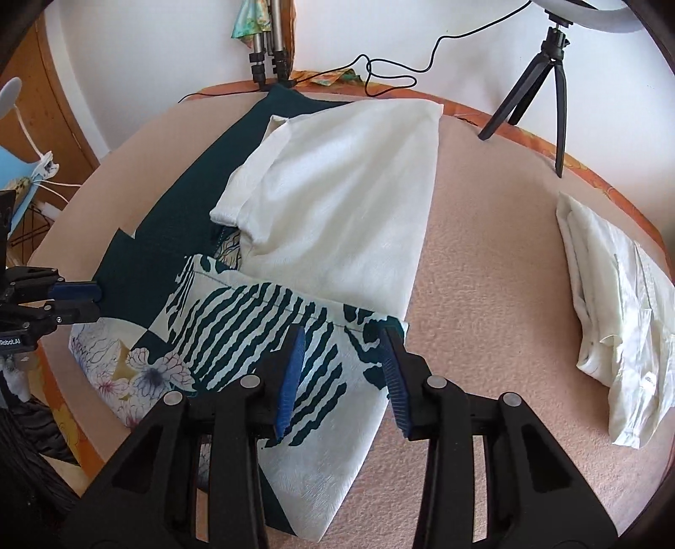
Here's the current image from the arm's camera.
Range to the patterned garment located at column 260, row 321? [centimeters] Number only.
14.1
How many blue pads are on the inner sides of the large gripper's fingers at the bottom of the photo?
Two.
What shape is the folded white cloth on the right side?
It is roughly a long rectangle.
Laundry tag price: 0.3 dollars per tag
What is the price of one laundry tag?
One laundry tag costs 0.3 dollars.
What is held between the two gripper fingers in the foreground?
Nothing that can be seen.
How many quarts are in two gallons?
There are eight quarts in two gallons.
